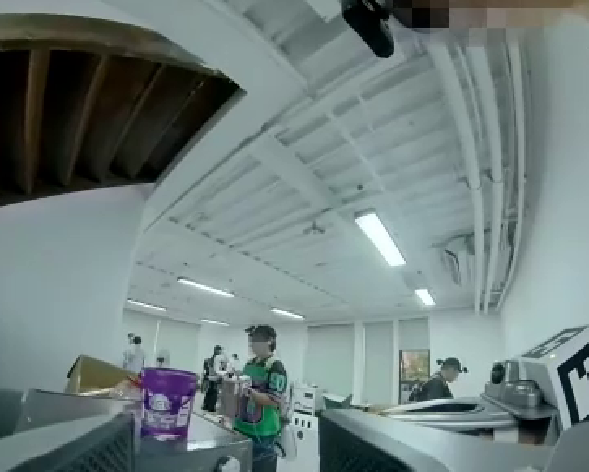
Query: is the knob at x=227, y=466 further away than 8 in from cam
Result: Yes.
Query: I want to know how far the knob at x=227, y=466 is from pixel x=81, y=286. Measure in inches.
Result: 63.3
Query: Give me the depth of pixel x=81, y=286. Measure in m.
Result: 1.269
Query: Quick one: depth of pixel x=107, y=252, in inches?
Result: 60.0
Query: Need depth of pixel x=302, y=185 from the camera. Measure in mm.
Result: 2014
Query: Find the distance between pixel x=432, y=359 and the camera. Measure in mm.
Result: 4711
